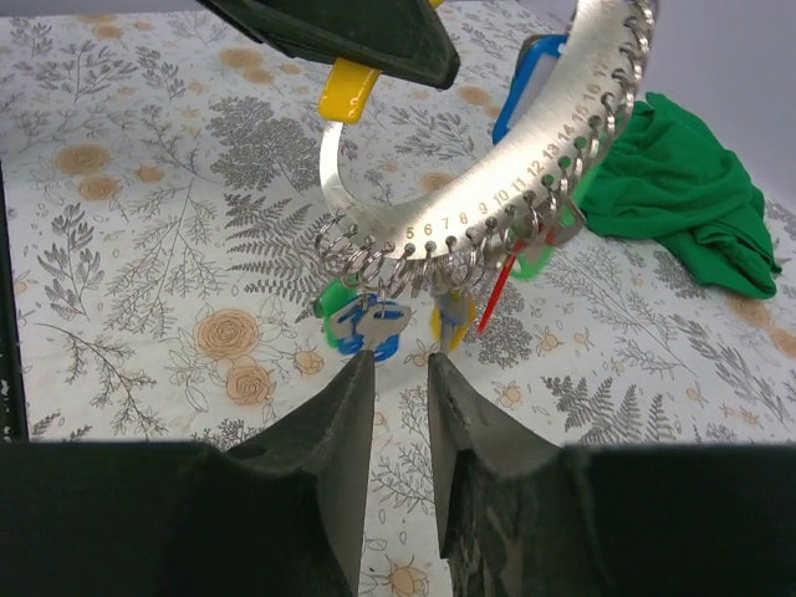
Question: Before I do anything, I need to know how wide the yellow key located at <350, 83> is. In centimetres, please.
Answer: 1.6

